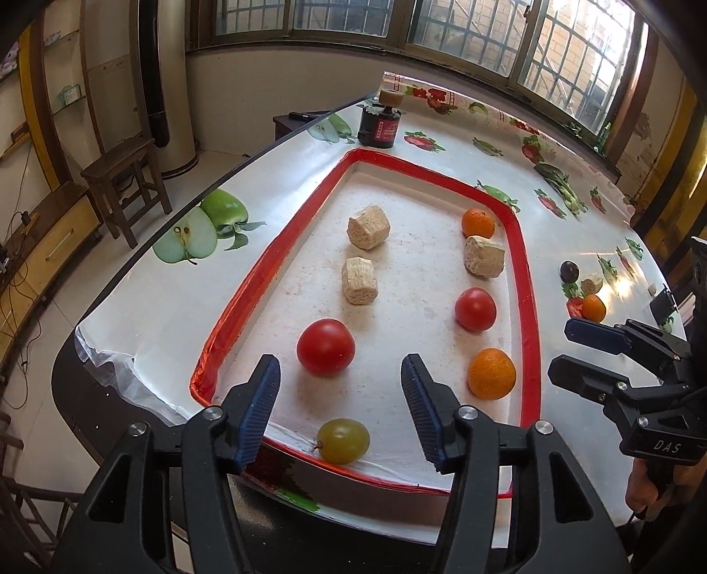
Report the depth value at pixel x=399, y=268. Use centimetres. Round it. -> 22 cm
If you measured straight from pixel x=326, y=97 to pixel x=343, y=69 with a ruler, what would you get, in centimetres? Round it. -> 20 cm
Could you estimate how far pixel x=263, y=400 is from the camera, in centimetres? Round it. -> 9 cm
